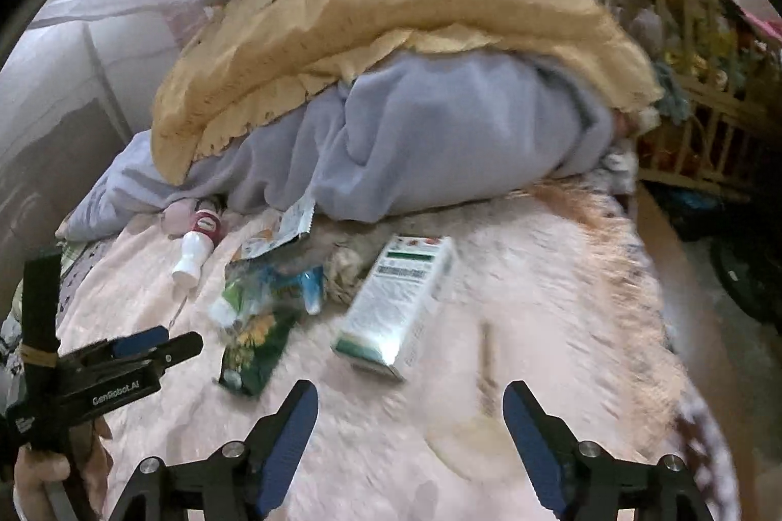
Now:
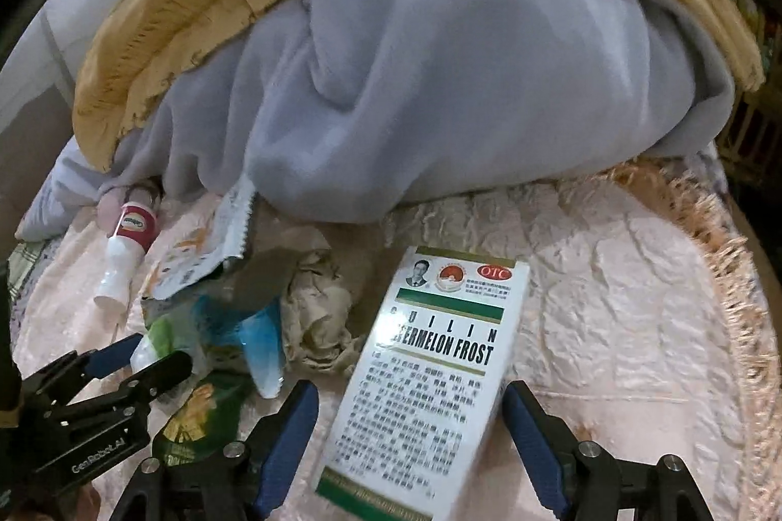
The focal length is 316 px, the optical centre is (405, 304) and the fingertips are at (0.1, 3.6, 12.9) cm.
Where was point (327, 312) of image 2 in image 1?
[350, 263]
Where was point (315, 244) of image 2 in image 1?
[345, 232]
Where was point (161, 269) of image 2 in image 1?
[244, 248]
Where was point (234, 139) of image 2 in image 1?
[295, 174]
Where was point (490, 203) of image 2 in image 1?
[447, 214]
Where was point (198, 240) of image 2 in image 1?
[267, 234]
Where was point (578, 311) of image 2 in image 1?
[484, 264]
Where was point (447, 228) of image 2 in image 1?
[420, 228]
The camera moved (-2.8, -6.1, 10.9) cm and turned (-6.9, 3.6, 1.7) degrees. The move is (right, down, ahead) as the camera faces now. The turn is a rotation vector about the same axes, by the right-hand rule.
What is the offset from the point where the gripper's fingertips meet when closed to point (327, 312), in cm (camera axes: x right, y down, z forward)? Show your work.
In image 1: (350, 263)
Lens distortion: small
Corrected for the turn = (350, 263) rotated by (6.9, -3.6, -1.7) degrees = (326, 225)
Shift in y = 225 - 312 = -87 px
Pixels from centre = 225 - 304 = -79 px
Depth = (focal length · move down - pixels from centre · move ahead) / shift = (316 · (-6.1) - (-79) · 10.9) / (-87) = (-1927.6 - (-861.1)) / (-87) = -1066.5 / (-87) = 12.3 cm
Right of the camera = (x - centre x) · depth / focal length = (327 - 405) · 12.3 / 316 = -3.0 cm
Down from the camera = (y - centre y) · depth / focal length = (312 - 304) · 12.3 / 316 = 0.3 cm
From the fingertips = (right, down, depth) - fingertips = (-3.0, 0.3, 12.3) - (0.1, 3.6, 12.9) = (-3.1, -3.3, -0.6) cm
Would the fingertips close on that exact spot? no
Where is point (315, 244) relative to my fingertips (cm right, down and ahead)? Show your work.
In image 1: (345, 232)
Lens distortion: small
Corrected for the turn = (345, 232) rotated by (6.9, -3.6, -1.7) degrees = (319, 191)
Shift in y = 191 - 244 = -53 px
Pixels from centre = 191 - 304 = -113 px
Depth = (focal length · move down - pixels from centre · move ahead) / shift = (316 · (-6.1) - (-113) · 10.9) / (-53) = (-1927.6 - (-1231.7)) / (-53) = -695.9 / (-53) = 13.1 cm
Right of the camera ≈ -3.9 cm
Down from the camera ≈ -2.6 cm
From the fingertips = (right, down, depth) - fingertips = (-3.9, -2.6, 13.1) - (0.1, 3.6, 12.9) = (-4.0, -6.2, 0.2) cm
Would the fingertips close on that exact spot? no
